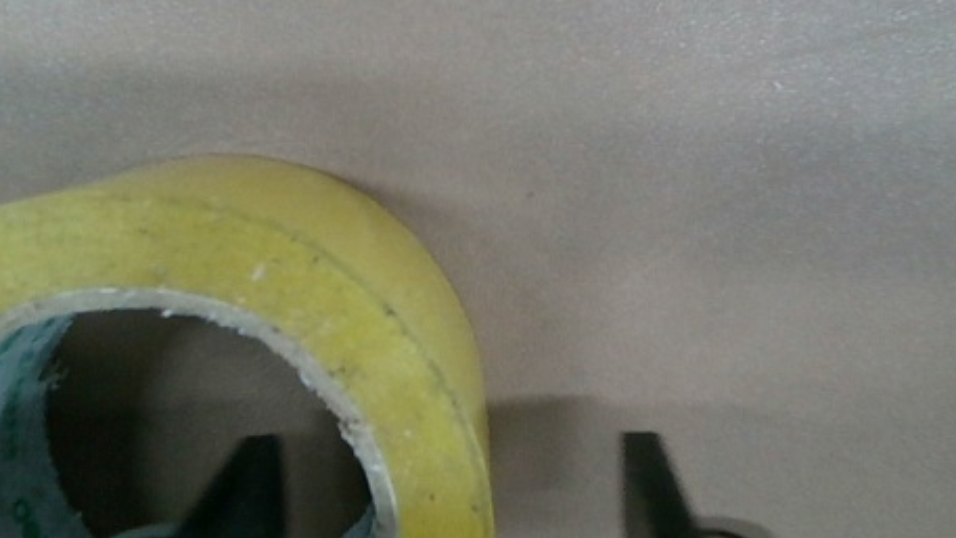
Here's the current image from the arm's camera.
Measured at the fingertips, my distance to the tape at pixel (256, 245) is 76 millimetres.
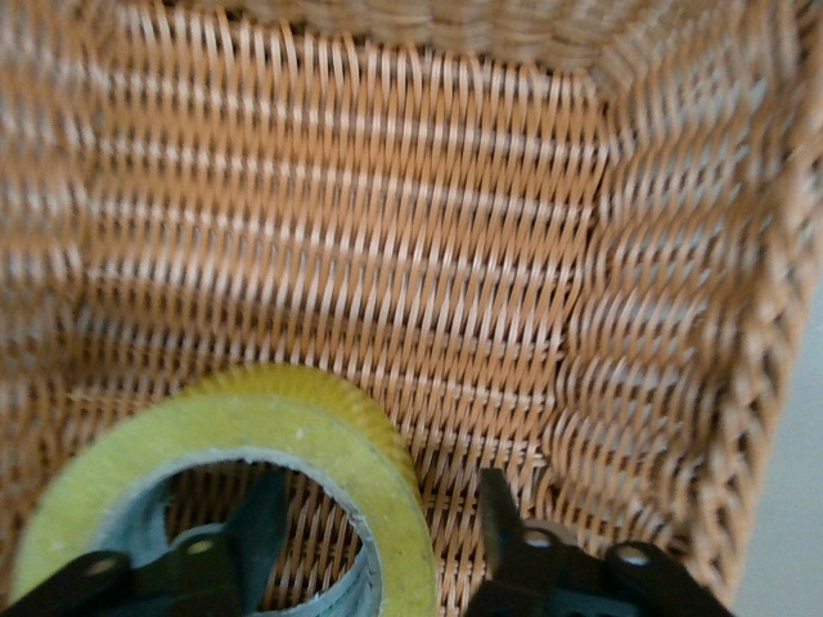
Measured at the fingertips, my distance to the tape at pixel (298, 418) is 49 millimetres.
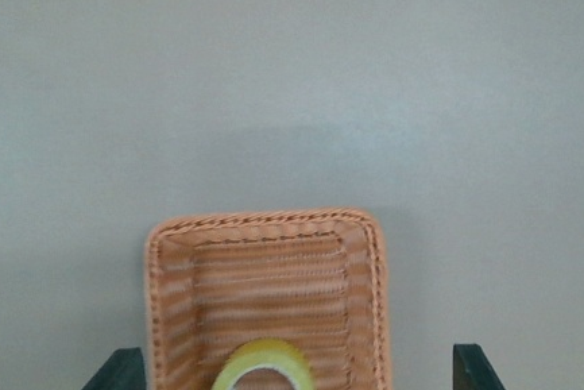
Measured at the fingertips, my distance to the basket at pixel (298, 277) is 421 millimetres.
